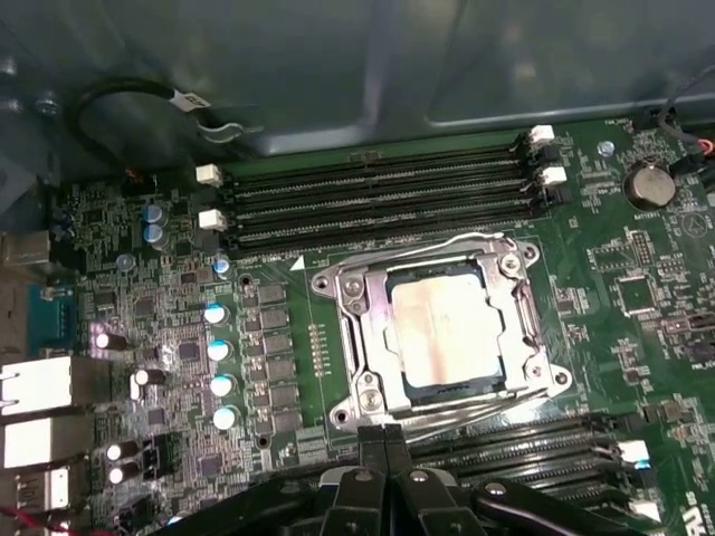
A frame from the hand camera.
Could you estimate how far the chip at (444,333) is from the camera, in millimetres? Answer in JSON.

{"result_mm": 181}

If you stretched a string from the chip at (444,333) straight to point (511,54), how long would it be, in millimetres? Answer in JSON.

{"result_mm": 110}

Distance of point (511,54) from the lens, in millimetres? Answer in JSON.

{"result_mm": 165}

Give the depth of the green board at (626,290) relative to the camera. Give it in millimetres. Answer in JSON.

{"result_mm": 198}

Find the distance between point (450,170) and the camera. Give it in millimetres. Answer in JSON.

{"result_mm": 205}

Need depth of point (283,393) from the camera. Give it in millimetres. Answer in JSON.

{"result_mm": 173}

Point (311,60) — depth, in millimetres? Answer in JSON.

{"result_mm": 155}

